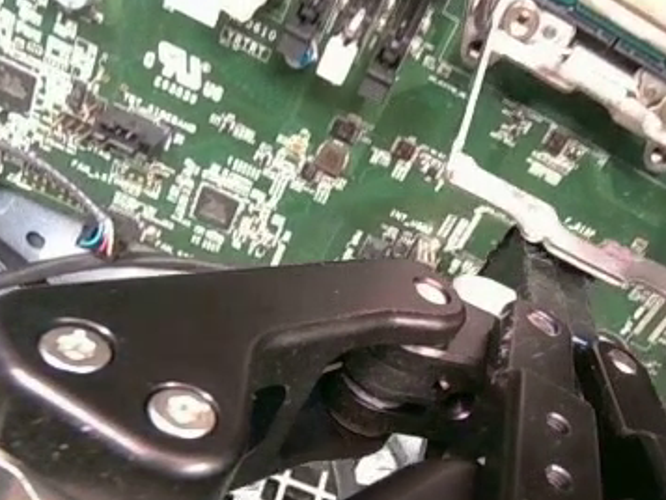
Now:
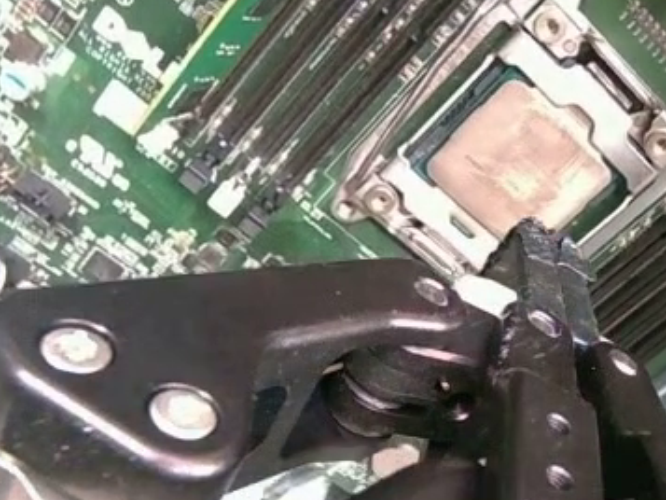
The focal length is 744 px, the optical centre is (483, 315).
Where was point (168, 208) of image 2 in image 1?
[272, 108]
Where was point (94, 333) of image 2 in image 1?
on the gripper
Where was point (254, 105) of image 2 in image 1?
out of view
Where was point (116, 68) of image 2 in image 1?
out of view
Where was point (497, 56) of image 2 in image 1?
out of view
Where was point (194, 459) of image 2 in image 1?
on the gripper
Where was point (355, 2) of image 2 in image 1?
out of view
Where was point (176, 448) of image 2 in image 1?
on the gripper
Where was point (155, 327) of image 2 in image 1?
on the gripper
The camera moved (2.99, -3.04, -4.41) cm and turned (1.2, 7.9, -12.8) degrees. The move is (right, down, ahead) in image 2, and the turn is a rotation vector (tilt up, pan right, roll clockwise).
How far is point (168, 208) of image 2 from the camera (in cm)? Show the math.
In image 1: (272, 108)
Lens distortion: small
Without the rotation = (272, 108) rotated by (-1.2, -7.9, 12.8) degrees = (211, 61)
Parallax in y = 61 - 208 = -147 px
Pixels from centre = 61 - 315 = -254 px
Depth = (focal length * move down - pixels from centre * move ahead) / parallax = (744 * (-3.04) - (-254) * (-4.41)) / (-147) = (-2261.76 - 1120.14) / (-147) = -3381.9 / (-147) = 23.0 cm
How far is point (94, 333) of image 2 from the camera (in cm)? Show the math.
In image 1: it moves with the camera, so can't triangulate
Estimated depth ~ 7.2 cm
